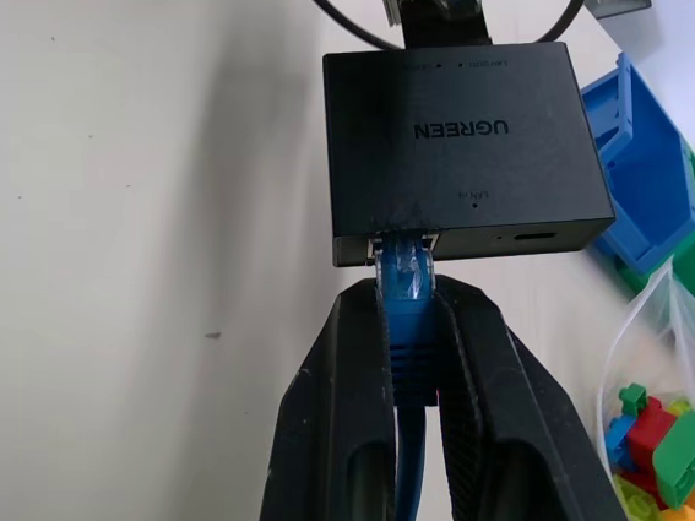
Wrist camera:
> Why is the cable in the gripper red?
It's blue, not red.
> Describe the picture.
A black gripper holds a blue cable's plug at a port on a black UGREEN device, with plastic bins and a bag of colourful blocks to the right on a pale surface.
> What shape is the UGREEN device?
It is a flat rectangular box.
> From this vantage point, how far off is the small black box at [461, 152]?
4.3 inches
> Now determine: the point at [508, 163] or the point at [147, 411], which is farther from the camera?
The point at [147, 411]
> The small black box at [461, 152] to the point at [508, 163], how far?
0.4 inches
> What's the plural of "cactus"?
The plural is "cacti" or "cactuses".
